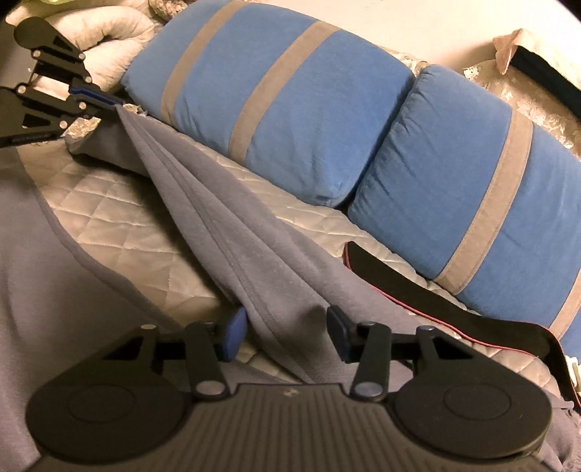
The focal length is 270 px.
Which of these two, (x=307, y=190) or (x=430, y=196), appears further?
(x=307, y=190)

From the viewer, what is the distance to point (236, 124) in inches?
16.44

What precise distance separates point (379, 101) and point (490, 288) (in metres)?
0.328

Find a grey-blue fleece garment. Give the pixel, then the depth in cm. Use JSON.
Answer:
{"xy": [232, 232], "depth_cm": 15.2}

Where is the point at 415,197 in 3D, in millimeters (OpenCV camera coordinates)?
(173, -63, 335)

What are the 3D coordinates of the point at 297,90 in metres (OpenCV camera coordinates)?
(0.014, -0.242, 0.376)

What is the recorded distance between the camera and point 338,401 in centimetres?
5.1

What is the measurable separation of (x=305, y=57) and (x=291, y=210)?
0.268 m

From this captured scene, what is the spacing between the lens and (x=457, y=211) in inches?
12.17

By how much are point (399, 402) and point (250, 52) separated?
1.687ft

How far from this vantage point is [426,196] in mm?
327

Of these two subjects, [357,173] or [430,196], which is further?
[357,173]

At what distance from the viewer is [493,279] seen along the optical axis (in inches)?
11.47

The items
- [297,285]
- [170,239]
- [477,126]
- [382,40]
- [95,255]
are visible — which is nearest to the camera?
[297,285]

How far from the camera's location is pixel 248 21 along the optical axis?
0.386 m

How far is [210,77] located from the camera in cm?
41.1

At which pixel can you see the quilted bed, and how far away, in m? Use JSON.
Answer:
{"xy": [120, 203], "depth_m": 0.245}

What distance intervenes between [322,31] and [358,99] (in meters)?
0.162

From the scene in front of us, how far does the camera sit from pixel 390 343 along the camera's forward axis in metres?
0.077
